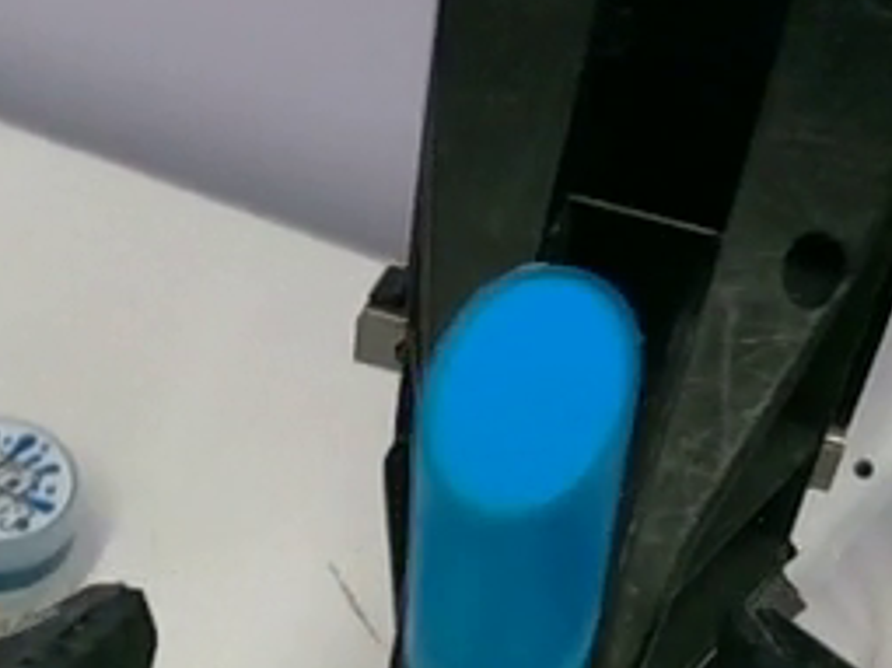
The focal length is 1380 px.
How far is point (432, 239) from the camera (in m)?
0.167
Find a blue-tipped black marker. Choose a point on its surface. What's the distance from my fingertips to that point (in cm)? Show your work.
Where the fingertips would meet: pixel (423, 627), depth ~ 14.9 cm
Blue-tipped black marker: pixel (529, 389), depth ~ 10.3 cm
Forward = object depth - fingertip depth = 10.3 - 14.9 = -4.6 cm
Right of the fingertips ~ 1.0 cm
Down from the fingertips ~ -2.3 cm
Straight-line distance = sqrt(forward**2 + right**2 + down**2) = sqrt((-4.6)**2 + 1.0**2 + (-2.3)**2) = 5.2 cm
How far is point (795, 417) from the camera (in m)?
0.187
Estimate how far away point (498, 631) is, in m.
0.112
